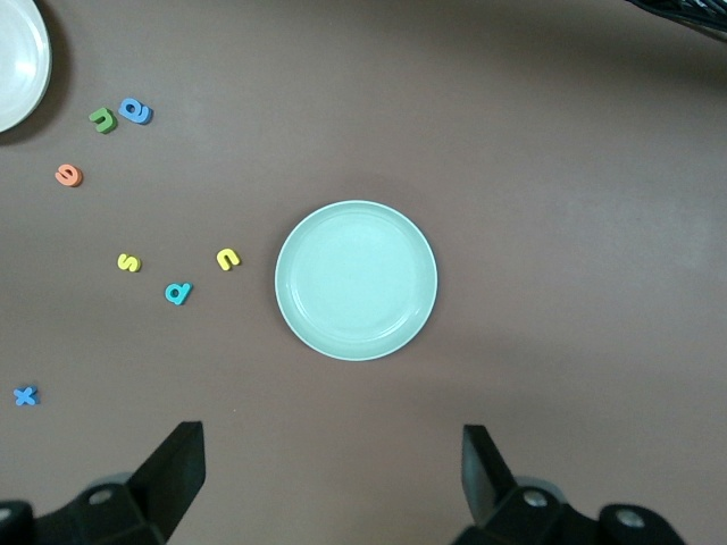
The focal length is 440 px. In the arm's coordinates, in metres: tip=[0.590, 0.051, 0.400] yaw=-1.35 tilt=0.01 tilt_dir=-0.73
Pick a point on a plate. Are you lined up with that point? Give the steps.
Plate: at (357, 266)
Spot straight below the gripper: (351, 287)
Error right in the image ≈ 0.007 m
Error up in the image ≈ 0.027 m
Image right, in the arm's axes = (cos(yaw), sin(yaw)) = (cos(-1.35), sin(-1.35)) = (0.219, -0.976)
Image up, in the arm's axes = (-sin(yaw), cos(yaw)) = (0.976, 0.219)
Move = error right * image right + error up * image up = 0.007 * (0.219, -0.976) + 0.027 * (0.976, 0.219) = (0.028, -0.001) m
Goal = tip + move = (0.590, 0.051) + (0.028, -0.001) = (0.618, 0.050) m
Length of the move = sqrt(0.028^2 + (-0.001)^2) = 0.028 m
Lined up (within 0.02 m)? 0.028 >= 0.02, so no
